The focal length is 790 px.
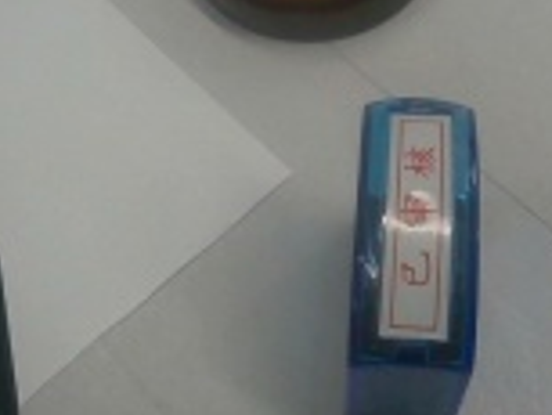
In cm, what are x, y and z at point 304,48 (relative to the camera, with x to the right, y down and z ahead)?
(0.8, -4.2, 20.7)

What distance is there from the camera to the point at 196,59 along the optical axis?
0.689 feet

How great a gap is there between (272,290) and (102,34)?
3.48 inches

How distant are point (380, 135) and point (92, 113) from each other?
102 mm

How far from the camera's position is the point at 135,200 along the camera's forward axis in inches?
7.64

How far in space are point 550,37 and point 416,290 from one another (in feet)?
0.374

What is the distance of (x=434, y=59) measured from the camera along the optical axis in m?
0.202

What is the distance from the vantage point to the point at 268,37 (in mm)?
210

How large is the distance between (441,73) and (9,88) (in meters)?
0.114

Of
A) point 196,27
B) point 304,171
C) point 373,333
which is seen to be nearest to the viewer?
point 373,333

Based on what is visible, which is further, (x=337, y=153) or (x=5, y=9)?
(x=5, y=9)

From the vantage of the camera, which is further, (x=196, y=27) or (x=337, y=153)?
(x=196, y=27)

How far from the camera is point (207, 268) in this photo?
18.4cm

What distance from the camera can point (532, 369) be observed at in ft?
0.543

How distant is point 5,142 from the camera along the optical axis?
0.206m

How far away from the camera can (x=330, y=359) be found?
17.2cm

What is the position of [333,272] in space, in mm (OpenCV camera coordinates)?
(14, 15, 180)

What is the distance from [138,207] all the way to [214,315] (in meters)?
0.034

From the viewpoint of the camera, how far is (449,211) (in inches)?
4.70

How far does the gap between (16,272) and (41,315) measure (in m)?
0.013

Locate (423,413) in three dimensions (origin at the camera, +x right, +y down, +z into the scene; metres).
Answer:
(0.027, 0.037, 0.140)

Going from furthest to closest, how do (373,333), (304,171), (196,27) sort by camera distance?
(196,27), (304,171), (373,333)
